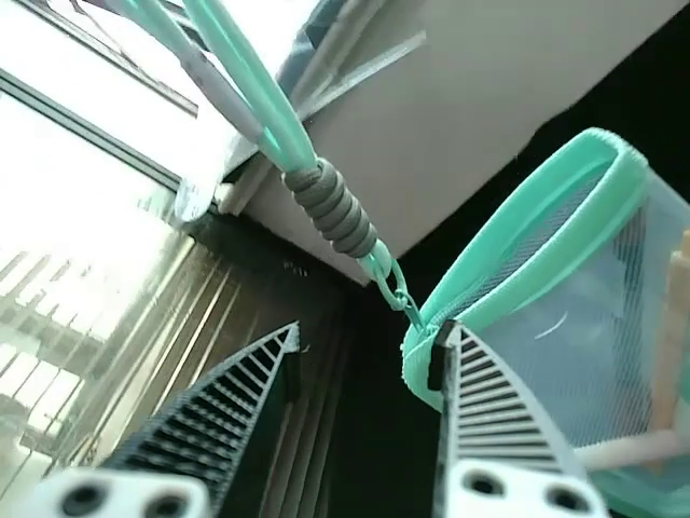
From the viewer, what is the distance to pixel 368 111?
0.67 meters

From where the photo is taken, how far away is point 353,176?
0.75 m

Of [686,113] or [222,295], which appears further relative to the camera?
[222,295]

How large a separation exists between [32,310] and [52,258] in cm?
7.3

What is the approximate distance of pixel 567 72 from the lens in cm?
58.6

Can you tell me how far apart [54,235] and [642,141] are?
70.2 centimetres

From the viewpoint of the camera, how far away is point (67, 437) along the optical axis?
1.800 feet

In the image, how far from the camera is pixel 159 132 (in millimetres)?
831

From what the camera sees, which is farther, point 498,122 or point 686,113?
point 498,122

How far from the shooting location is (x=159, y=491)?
72 millimetres

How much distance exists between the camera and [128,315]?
65.2 centimetres

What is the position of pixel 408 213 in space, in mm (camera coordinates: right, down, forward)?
(101, -73, 780)

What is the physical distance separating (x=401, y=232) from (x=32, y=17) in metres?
0.70

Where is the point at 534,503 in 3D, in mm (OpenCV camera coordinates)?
(27, 36, 71)

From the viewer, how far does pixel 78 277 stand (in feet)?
2.09

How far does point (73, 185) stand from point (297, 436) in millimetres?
477
